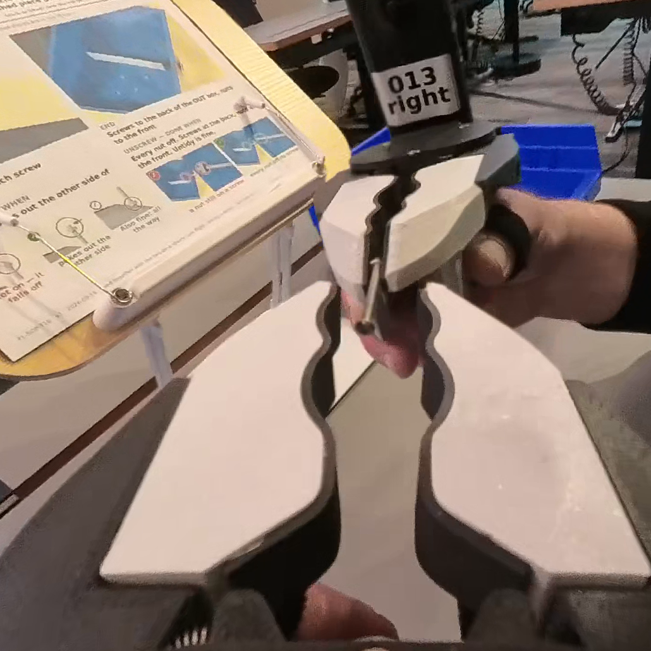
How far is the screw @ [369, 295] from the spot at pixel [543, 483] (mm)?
84 millimetres
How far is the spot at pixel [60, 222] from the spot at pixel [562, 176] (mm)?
531 millimetres
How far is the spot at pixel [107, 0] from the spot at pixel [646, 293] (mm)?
463 millimetres
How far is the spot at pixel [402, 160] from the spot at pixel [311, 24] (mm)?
2615 millimetres
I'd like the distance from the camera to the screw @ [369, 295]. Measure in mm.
146 millimetres
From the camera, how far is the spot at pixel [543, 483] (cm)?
7.0 centimetres
